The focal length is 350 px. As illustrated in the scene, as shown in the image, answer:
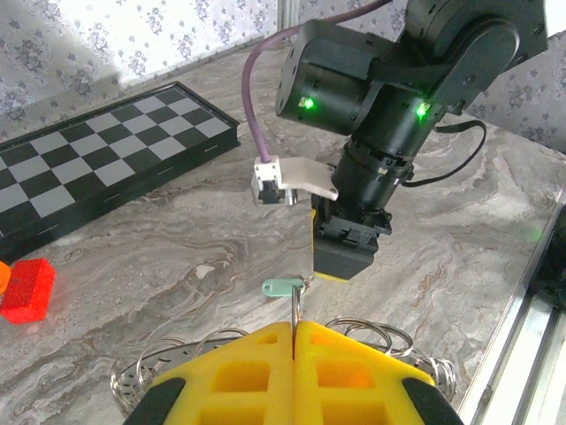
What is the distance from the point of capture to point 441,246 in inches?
17.70

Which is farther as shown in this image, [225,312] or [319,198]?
[225,312]

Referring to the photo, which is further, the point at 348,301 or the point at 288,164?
the point at 348,301

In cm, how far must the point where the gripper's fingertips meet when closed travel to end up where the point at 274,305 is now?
29.8

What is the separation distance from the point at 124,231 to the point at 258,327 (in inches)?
8.52

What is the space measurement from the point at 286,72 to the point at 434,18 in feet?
0.346

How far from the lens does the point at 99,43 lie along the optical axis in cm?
61.3

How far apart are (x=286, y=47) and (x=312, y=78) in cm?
69.0

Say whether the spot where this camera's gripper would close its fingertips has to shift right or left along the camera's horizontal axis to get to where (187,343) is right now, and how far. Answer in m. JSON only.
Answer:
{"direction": "left", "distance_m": 0.099}

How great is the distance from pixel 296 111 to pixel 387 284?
9.84 inches

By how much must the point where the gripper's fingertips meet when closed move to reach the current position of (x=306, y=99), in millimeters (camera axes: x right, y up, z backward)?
(12, 114, -148)

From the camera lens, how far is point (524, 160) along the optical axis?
1.917 ft

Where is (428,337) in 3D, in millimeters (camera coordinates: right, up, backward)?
(150, -132, -366)

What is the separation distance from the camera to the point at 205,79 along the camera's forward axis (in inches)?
28.32

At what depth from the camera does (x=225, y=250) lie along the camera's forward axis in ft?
1.410

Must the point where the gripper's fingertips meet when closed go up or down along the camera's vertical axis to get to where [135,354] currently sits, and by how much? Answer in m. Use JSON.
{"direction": "down", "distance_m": 0.104}

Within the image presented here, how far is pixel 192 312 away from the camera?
37.3cm

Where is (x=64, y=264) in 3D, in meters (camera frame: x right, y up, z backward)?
(-0.263, -0.060, -0.404)

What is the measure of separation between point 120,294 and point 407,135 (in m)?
0.335

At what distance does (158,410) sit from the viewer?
0.056 metres

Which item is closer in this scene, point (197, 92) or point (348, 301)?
point (348, 301)

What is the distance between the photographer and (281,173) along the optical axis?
302mm

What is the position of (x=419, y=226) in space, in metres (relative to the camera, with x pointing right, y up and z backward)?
(0.180, -0.018, -0.472)

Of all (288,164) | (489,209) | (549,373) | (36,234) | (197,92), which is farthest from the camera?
(197,92)

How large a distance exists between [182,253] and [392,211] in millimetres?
287

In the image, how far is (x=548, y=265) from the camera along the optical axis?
42.7 cm

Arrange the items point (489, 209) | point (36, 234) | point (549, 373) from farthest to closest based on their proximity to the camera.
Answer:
point (489, 209)
point (36, 234)
point (549, 373)
